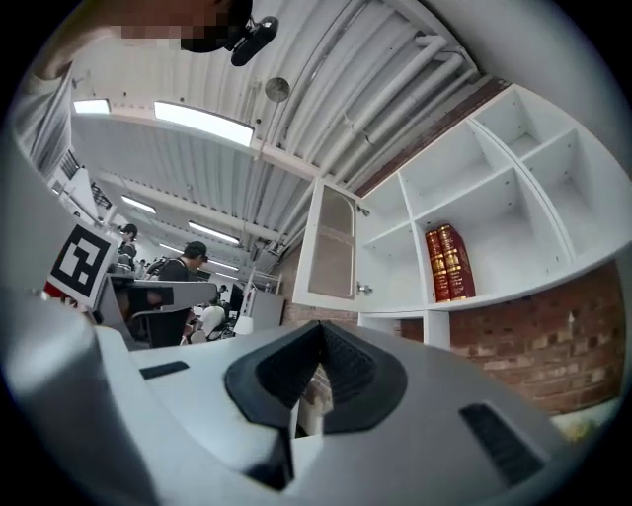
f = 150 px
camera-nearest of the cap at (197,247) and the small metal fitting at (365,289):
the small metal fitting
relative depth pixel (219,190) wrt pixel (218,163):
50.9 centimetres
pixel (366,143) depth estimate:
105.5 centimetres
the cabinet door at (334,256) z distance from camera:
61.6 centimetres
depth of pixel (336,276):
58.6 centimetres
camera proximity pixel (234,288) vs pixel (442,327):
pixel (442,327)
pixel (316,289) z-depth:
52.8 centimetres
